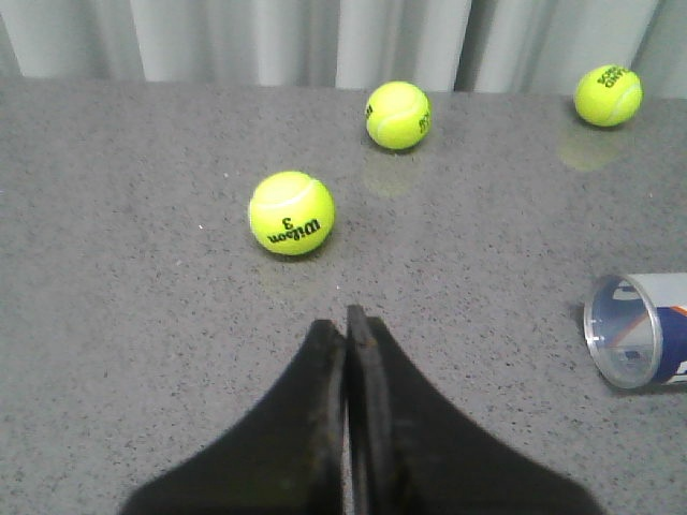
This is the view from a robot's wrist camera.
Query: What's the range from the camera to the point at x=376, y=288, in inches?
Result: Maybe 16.3 inches.
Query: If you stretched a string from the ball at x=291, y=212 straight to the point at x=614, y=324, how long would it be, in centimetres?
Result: I get 24.7 centimetres.
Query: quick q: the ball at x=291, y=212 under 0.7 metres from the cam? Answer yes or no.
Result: yes
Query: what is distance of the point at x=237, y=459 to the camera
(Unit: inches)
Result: I'd say 2.6 inches.
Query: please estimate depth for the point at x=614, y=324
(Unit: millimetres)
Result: Looks like 381 millimetres.
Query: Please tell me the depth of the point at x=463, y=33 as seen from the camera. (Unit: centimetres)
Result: Estimated at 61.2 centimetres.
